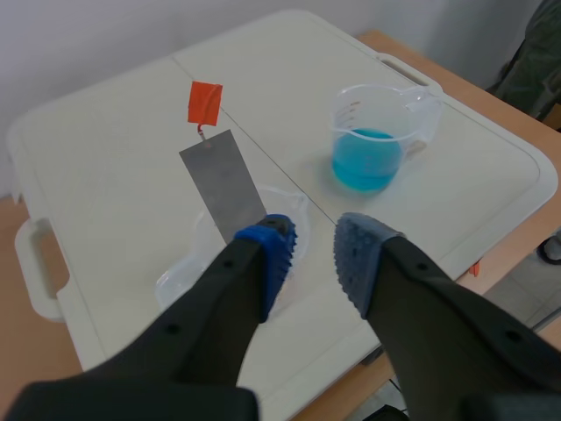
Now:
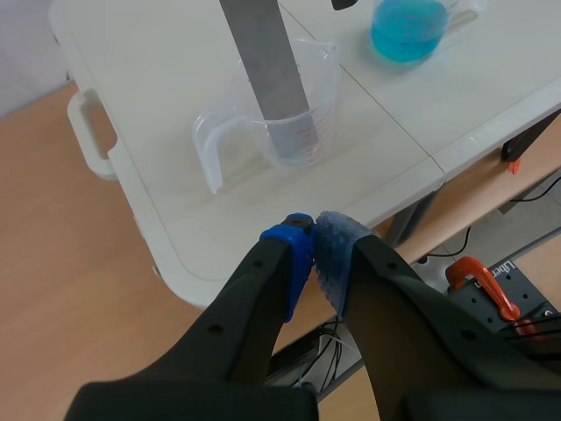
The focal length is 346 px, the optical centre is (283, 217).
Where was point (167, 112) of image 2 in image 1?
[127, 244]
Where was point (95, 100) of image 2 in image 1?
[47, 229]
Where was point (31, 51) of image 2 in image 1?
out of view
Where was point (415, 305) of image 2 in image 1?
on the gripper
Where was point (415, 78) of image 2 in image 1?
[377, 206]
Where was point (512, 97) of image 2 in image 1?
[469, 226]
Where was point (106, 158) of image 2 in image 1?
[54, 298]
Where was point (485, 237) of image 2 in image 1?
hidden
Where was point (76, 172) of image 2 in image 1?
[21, 287]
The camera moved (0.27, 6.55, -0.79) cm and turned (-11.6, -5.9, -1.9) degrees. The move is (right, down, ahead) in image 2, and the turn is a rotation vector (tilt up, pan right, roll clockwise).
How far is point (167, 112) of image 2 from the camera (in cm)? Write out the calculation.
In image 1: (127, 244)
Lens distortion: small
Corrected for the turn = (127, 244) rotated by (11.6, 5.9, 1.9) degrees = (168, 169)
Shift in y = 169 - 112 = 57 px
Pixels from centre = 169 - 217 = -48 px
Depth = (focal length · move down - pixels from centre · move ahead) / shift = (346 · 6.55 - (-48) · (-0.79)) / 57 = (2266.3 - 37.92) / 57 = 2228.38 / 57 = 39.1 cm
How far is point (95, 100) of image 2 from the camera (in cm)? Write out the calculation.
In image 1: (47, 229)
Lens distortion: small
Corrected for the turn = (47, 229) rotated by (11.6, 5.9, 1.9) degrees = (94, 153)
Shift in y = 153 - 100 = 53 px
Pixels from centre = 153 - 217 = -64 px
Depth = (focal length · move down - pixels from centre · move ahead) / shift = (346 · 6.55 - (-64) · (-0.79)) / 53 = (2266.3 - 50.56) / 53 = 2215.74 / 53 = 41.8 cm
